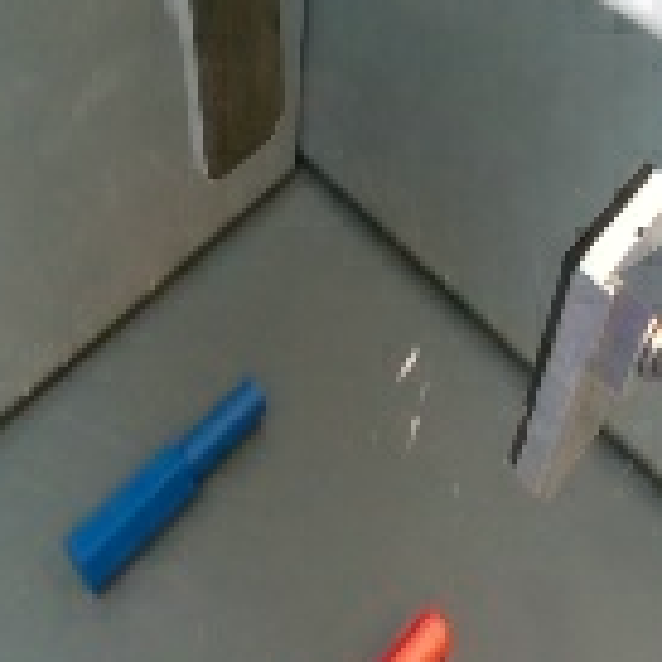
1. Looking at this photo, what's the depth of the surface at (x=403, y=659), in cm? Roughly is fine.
About 28 cm from the camera.
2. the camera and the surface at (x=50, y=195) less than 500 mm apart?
yes
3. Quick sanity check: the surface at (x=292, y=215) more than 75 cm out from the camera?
no
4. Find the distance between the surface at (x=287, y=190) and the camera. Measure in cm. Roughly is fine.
Estimated at 45 cm.
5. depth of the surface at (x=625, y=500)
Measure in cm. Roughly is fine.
Roughly 34 cm.
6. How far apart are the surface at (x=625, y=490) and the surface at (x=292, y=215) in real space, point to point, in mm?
I'd say 210 mm.
